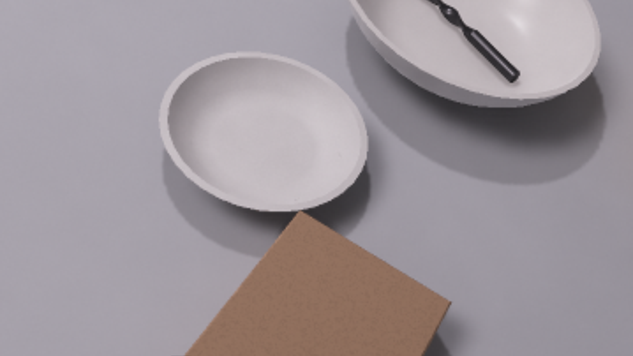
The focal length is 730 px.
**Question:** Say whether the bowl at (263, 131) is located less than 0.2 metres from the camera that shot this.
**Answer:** No.

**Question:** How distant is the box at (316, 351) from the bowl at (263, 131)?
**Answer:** 0.105 metres.

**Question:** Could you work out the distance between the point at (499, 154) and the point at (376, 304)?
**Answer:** 0.119 metres.

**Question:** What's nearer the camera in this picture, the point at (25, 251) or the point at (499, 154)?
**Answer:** The point at (25, 251).

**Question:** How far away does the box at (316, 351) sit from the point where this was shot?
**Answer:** 0.229 metres.

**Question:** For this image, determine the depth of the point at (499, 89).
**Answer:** 0.349 metres.

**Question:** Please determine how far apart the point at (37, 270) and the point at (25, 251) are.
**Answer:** 0.009 metres.

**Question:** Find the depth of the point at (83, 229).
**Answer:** 0.263 metres.

